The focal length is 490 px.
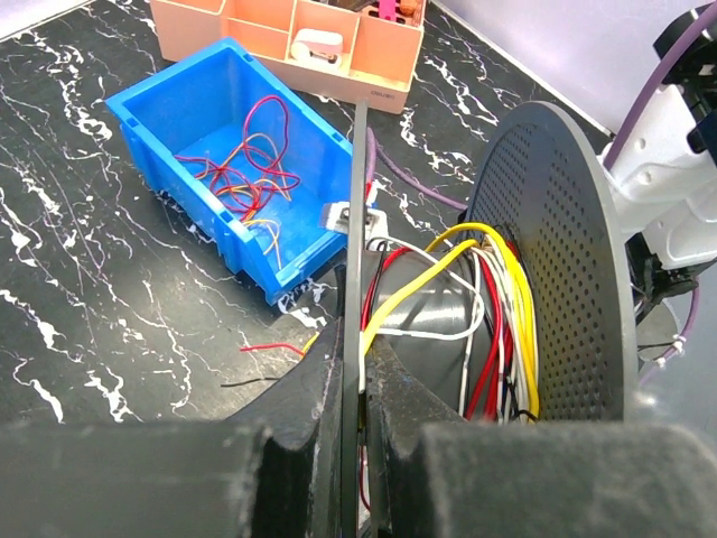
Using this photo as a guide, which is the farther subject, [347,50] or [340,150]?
[347,50]

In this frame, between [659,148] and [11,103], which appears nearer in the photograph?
[659,148]

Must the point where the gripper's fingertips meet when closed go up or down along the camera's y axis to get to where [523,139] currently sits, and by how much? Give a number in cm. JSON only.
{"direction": "up", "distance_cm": 6.6}

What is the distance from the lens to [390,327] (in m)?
0.163

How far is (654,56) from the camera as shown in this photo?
652 millimetres

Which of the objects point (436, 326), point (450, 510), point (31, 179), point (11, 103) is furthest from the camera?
point (11, 103)

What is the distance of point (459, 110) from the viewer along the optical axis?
689 millimetres

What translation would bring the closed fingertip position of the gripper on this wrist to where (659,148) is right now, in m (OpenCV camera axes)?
(0.185, -0.093, 0.143)

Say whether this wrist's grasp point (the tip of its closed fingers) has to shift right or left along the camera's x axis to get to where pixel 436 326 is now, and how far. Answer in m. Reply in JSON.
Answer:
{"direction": "right", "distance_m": 0.027}

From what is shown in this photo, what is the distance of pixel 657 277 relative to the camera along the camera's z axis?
49.3 cm

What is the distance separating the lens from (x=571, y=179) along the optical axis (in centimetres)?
13.6

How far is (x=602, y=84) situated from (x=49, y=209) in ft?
2.489

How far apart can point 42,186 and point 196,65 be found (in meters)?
0.219

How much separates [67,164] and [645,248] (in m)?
0.629

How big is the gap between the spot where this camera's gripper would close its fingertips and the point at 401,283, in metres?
0.033

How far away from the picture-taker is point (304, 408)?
8.2 cm

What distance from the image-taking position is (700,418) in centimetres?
55.1

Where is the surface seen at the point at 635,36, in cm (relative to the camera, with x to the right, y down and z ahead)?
(37.7, -31.6, 65.0)

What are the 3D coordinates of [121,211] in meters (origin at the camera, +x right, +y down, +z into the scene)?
(-0.261, -0.064, 0.535)

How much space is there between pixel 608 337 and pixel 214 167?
0.528 meters

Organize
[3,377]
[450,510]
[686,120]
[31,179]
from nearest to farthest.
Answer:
[450,510], [686,120], [3,377], [31,179]

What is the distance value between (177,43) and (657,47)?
1.784 ft

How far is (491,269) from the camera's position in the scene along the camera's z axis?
0.172 meters

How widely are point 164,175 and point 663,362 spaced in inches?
23.78

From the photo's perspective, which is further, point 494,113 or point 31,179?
point 494,113

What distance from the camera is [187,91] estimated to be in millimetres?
518

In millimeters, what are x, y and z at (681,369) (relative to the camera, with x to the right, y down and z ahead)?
(390, 121, 573)
